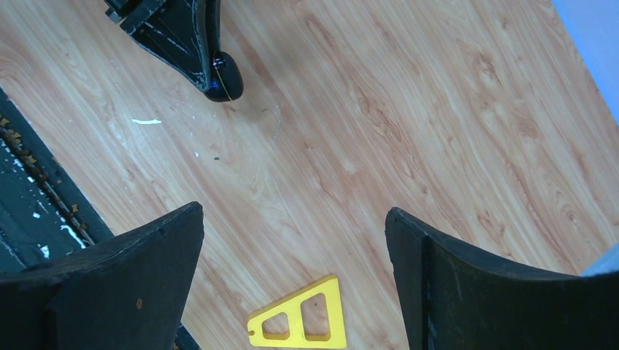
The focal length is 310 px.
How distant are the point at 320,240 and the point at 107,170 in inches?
11.09

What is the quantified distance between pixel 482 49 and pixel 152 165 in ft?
1.60

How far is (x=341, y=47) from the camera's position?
1.393ft

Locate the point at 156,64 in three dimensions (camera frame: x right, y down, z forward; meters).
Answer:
(-0.186, -0.135, 0.387)

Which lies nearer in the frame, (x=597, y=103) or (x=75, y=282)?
(x=75, y=282)

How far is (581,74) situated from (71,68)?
724 millimetres

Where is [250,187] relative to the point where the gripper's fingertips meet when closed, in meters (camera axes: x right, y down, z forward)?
(-0.066, 0.001, 0.258)

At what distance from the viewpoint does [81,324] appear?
0.223ft

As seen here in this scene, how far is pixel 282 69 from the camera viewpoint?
41.2 cm

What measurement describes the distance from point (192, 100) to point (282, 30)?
0.15 meters

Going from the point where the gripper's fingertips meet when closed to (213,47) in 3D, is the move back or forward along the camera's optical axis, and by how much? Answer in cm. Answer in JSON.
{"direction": "forward", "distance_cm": 15.2}

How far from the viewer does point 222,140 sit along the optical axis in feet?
1.31

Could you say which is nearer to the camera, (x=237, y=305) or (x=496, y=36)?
(x=237, y=305)

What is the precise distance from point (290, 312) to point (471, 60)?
0.44 m

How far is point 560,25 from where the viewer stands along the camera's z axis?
48.0 centimetres

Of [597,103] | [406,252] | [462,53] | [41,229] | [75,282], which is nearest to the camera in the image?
[75,282]

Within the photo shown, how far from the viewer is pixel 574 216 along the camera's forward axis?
490mm

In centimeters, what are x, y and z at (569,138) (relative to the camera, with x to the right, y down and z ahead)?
(41.3, -5.4, 48.6)

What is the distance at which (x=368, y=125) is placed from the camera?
1.419ft

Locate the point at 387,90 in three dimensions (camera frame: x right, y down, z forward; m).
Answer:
(0.114, -0.115, 0.436)

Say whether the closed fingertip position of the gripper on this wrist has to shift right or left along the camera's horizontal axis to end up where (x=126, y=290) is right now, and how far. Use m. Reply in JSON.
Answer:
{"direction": "left", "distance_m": 0.043}

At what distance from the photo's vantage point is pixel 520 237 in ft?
1.56

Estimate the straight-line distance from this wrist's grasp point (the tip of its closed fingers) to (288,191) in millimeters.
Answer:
267

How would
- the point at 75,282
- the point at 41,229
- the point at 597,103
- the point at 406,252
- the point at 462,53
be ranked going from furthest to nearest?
the point at 597,103 > the point at 462,53 > the point at 41,229 > the point at 406,252 > the point at 75,282

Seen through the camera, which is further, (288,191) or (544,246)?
(544,246)

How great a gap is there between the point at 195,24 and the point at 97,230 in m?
0.28

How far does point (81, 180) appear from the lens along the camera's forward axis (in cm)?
37.4
